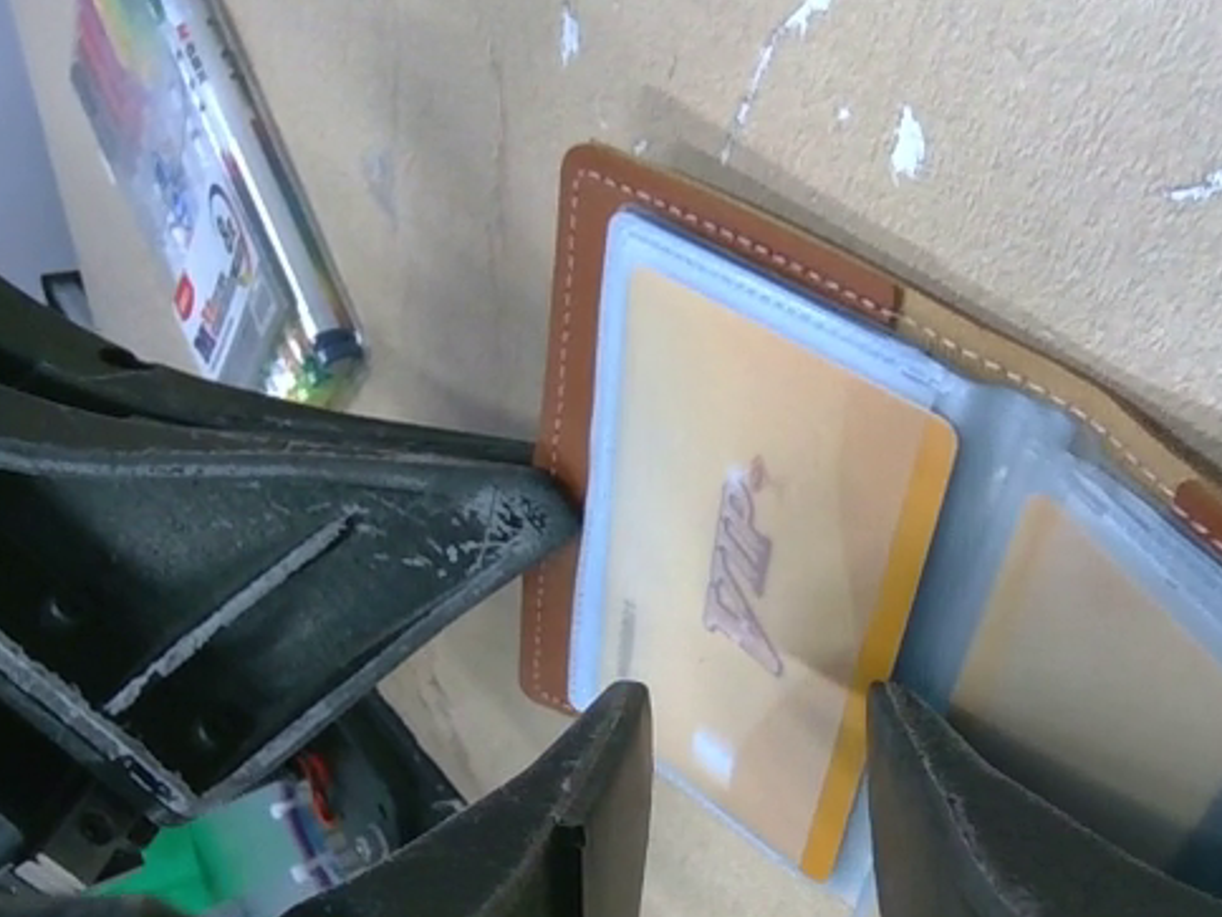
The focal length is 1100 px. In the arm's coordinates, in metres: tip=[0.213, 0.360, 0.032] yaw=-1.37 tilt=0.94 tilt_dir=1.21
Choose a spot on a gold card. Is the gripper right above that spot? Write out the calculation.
Gold card: at (781, 463)
Going straight down, the gripper lands at: (810, 676)
Error right in the picture ≈ -0.004 m
Error up in the picture ≈ 0.031 m
Picture right, in the arm's axes = (cos(yaw), sin(yaw)) = (cos(-1.37), sin(-1.37)) = (0.199, -0.980)
Picture up, in the arm's axes = (-sin(yaw), cos(yaw)) = (0.980, 0.199)
Move = error right * picture right + error up * picture up = -0.004 * (0.199, -0.980) + 0.031 * (0.980, 0.199) = (0.030, 0.010) m
Target = tip + move = (0.213, 0.360) + (0.030, 0.010) = (0.243, 0.370) m
Length of the move = sqrt(0.030^2 + 0.010^2) = 0.032 m
Lined up (within 0.02 m)? 0.032 >= 0.02, so no
